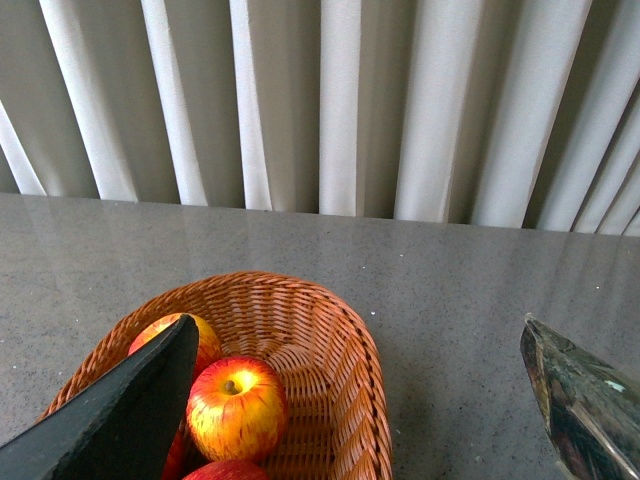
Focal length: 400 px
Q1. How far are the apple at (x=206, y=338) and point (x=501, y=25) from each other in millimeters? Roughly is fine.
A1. 536 mm

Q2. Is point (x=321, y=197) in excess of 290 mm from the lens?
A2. yes

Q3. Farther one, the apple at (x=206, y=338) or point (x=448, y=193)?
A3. point (x=448, y=193)

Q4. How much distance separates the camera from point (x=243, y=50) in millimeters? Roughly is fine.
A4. 528 mm

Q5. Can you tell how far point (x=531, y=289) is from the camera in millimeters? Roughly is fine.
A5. 516 mm

